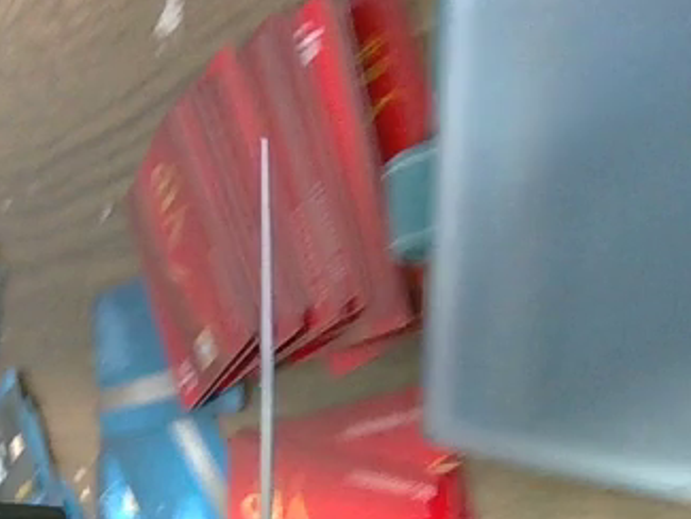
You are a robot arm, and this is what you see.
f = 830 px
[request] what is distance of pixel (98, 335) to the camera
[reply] 31.4 cm.
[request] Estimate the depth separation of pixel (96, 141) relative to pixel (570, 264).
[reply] Approximately 16.6 cm.
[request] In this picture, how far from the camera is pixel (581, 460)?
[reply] I'd estimate 15.9 cm.
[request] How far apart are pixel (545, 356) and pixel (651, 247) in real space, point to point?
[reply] They're about 2.8 cm apart.
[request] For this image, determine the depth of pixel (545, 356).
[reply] Its depth is about 16.0 cm.
